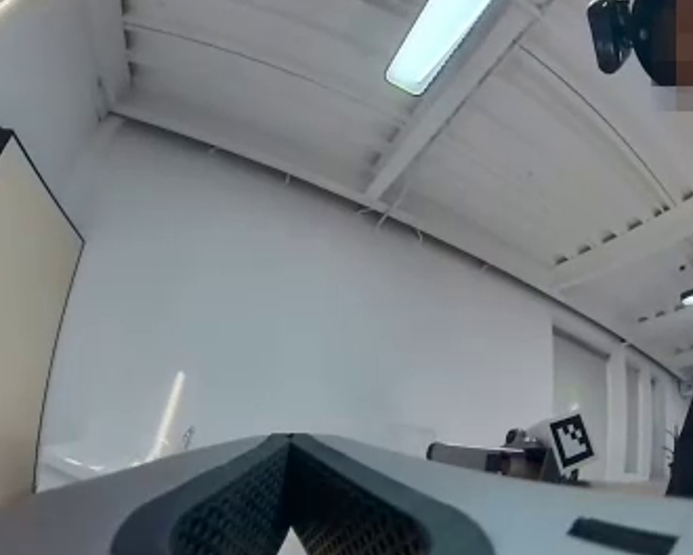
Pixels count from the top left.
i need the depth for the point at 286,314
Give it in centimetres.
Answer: Close to 193.3 centimetres.
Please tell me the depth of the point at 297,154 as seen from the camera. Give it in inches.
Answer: Roughly 85.8 inches.
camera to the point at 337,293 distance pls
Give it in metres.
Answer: Approximately 2.134 metres.
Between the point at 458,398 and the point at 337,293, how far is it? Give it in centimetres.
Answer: About 118.1 centimetres, straight-line.
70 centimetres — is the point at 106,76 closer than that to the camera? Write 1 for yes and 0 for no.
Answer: 0
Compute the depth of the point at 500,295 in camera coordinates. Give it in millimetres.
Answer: It's about 2817 millimetres away.
